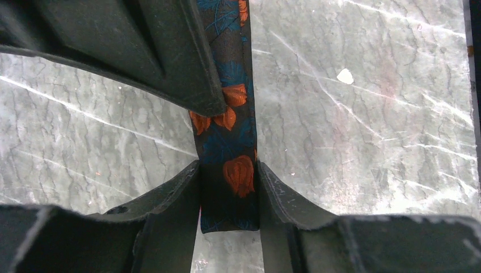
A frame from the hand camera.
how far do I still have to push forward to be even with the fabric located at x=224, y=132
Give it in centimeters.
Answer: 0.8 cm
